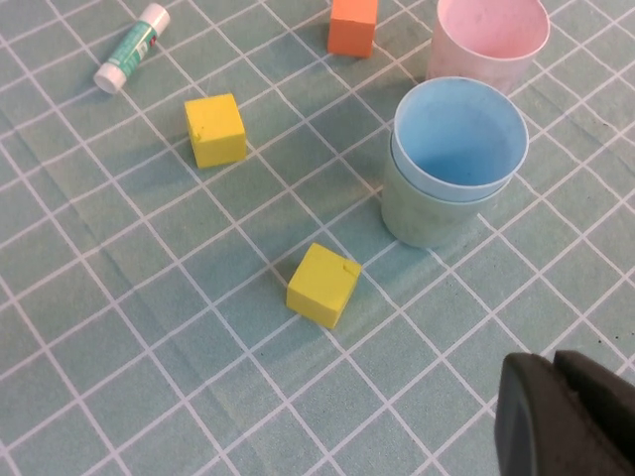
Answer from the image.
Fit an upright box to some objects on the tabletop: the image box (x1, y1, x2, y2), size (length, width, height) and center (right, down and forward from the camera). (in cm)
yellow cube: [287, 243, 362, 329], [3.8, 3.6, 3.7], [0.3, 3.4, 38.7] cm
light green cup: [381, 148, 507, 248], [6.9, 2.5, 7.5], [7.0, -1.3, 39.4] cm
yellow cube: [185, 93, 247, 168], [3.7, 3.5, 3.8], [-7.3, -7.4, 43.4] cm

